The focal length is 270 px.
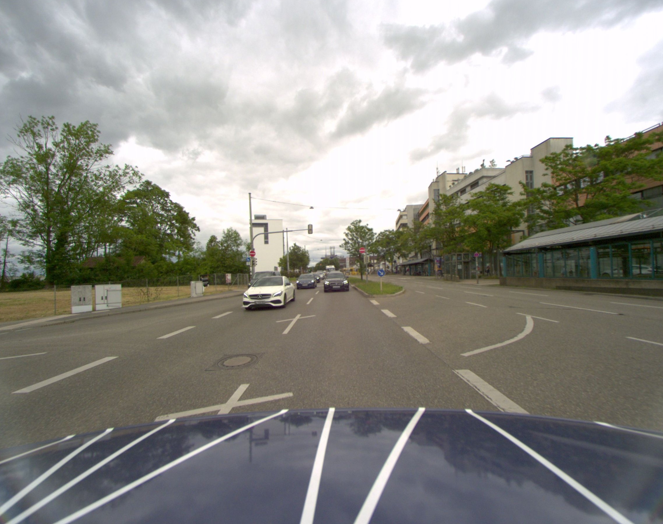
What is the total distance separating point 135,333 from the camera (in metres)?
8.17

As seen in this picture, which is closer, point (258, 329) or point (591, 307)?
point (258, 329)

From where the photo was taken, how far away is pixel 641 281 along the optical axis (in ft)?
44.5

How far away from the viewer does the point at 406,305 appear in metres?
10.2

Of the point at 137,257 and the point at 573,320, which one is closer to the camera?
the point at 573,320

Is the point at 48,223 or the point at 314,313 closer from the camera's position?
the point at 314,313

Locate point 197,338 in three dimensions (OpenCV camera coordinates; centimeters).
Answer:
(-362, 208, 713)

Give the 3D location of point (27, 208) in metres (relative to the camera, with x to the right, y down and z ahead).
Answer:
(-28.39, -4.88, 25.24)

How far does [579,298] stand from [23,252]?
3897 cm

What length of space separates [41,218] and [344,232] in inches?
1187

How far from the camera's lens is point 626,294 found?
1308 centimetres

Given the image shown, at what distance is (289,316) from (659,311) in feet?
40.2

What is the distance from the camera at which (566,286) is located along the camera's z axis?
16871 millimetres

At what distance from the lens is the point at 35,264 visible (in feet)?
76.7

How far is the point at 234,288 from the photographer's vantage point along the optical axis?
29.1 metres

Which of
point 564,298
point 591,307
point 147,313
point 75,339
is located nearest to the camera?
point 75,339

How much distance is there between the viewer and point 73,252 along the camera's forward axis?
2611 cm

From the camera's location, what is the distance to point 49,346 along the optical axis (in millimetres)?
7146

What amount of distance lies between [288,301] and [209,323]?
396cm

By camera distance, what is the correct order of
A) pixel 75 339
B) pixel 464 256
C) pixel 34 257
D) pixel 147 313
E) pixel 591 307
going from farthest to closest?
pixel 464 256, pixel 34 257, pixel 147 313, pixel 591 307, pixel 75 339

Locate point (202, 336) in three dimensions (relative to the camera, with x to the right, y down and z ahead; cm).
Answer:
(-359, 206, 731)

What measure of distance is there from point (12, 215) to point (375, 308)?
34702 mm

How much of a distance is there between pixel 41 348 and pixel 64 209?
26888mm
